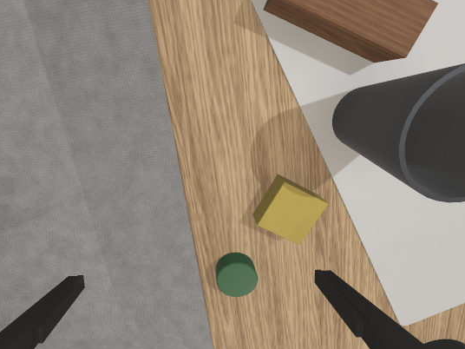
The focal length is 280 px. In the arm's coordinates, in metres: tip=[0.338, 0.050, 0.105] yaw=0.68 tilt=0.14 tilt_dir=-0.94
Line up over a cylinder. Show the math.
Cylinder: pixel (236, 274)
Going straight down, the gripper lands at: (200, 165)
Gap right in the picture: about 0.035 m
Gap up in the picture: about -0.113 m
Picture right, in the arm's axes = (cos(yaw), sin(yaw)) = (cos(0.68), sin(0.68)) = (0.778, 0.629)
Picture up, in the arm's axes = (-sin(yaw), cos(yaw)) = (-0.629, 0.778)
Move = gap right * picture right + gap up * picture up = 0.035 * (0.778, 0.629) + (-0.113) * (-0.629, 0.778) = (0.098, -0.066) m
Goal = tip + move = (0.338, 0.050) + (0.098, -0.066) = (0.436, -0.016) m
Distance to move = sqrt(0.098^2 + (-0.066)^2) = 0.118 m
Already lined up (within 0.02 m)? 0.118 >= 0.02, so no
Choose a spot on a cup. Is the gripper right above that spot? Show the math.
Cup: pixel (429, 134)
Going straight down, the gripper lands at: (200, 165)
Gap right in the picture: about 0.177 m
Gap up in the picture: about 0.032 m
Picture right, in the arm's axes = (cos(yaw), sin(yaw)) = (cos(0.68), sin(0.68)) = (0.778, 0.629)
Picture up, in the arm's axes = (-sin(yaw), cos(yaw)) = (-0.629, 0.778)
Move = gap right * picture right + gap up * picture up = 0.177 * (0.778, 0.629) + 0.032 * (-0.629, 0.778) = (0.118, 0.136) m
Goal = tip + move = (0.338, 0.050) + (0.118, 0.136) = (0.456, 0.186) m
Distance to move = sqrt(0.118^2 + 0.136^2) = 0.180 m
Lined up (within 0.02 m)? 0.180 >= 0.02, so no
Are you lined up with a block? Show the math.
Block: pixel (289, 209)
Going straight down, the gripper lands at: (200, 165)
Gap right in the picture: about 0.082 m
Gap up in the picture: about -0.038 m
Picture right, in the arm's axes = (cos(yaw), sin(yaw)) = (cos(0.68), sin(0.68)) = (0.778, 0.629)
Picture up, in the arm's axes = (-sin(yaw), cos(yaw)) = (-0.629, 0.778)
Move = gap right * picture right + gap up * picture up = 0.082 * (0.778, 0.629) + (-0.038) * (-0.629, 0.778) = (0.088, 0.022) m
Goal = tip + move = (0.338, 0.050) + (0.088, 0.022) = (0.426, 0.072) m
Distance to move = sqrt(0.088^2 + 0.022^2) = 0.091 m
Lined up (within 0.02 m)? 0.091 >= 0.02, so no
